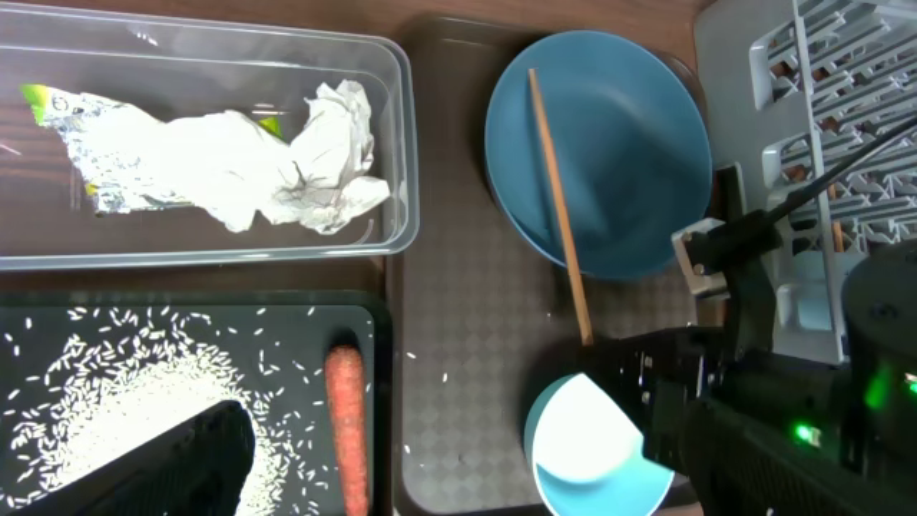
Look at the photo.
From the fingertips, the distance to the green-and-yellow wrapper at (58, 106) comes to 13.0 in.
